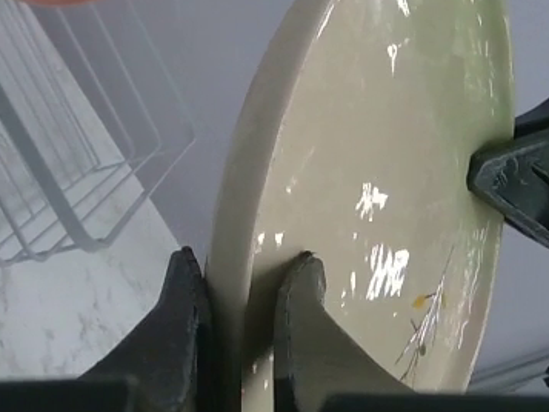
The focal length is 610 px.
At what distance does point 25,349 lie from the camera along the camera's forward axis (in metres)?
0.42

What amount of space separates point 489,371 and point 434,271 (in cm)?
73.5

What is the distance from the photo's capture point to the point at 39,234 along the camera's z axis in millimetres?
495

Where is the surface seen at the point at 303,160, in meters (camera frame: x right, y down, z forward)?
(0.007, -0.011, 0.151)

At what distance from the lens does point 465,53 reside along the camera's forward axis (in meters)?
0.23

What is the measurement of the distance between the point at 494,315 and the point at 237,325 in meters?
0.82

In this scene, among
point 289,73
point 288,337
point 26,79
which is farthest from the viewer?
point 26,79

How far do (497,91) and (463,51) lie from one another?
1.45 inches

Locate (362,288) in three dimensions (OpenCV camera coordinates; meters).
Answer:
(0.028, 0.026, 0.196)

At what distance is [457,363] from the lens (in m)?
0.27

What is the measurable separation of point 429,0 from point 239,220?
0.415 ft

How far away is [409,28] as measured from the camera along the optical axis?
0.19 m

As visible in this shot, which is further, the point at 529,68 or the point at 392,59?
the point at 529,68

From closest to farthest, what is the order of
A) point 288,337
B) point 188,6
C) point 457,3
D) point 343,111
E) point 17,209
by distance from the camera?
point 288,337 < point 343,111 < point 457,3 < point 17,209 < point 188,6

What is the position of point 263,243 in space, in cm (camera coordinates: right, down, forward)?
(-0.2, 0.8, 12.2)

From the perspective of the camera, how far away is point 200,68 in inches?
29.31

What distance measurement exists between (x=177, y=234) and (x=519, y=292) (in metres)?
0.48

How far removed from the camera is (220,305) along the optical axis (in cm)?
11.5

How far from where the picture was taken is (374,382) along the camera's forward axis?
0.252ft

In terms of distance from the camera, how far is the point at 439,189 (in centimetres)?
23.8

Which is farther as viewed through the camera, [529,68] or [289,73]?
[529,68]

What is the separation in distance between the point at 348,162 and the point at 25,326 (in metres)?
0.34

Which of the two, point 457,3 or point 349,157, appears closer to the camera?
point 349,157
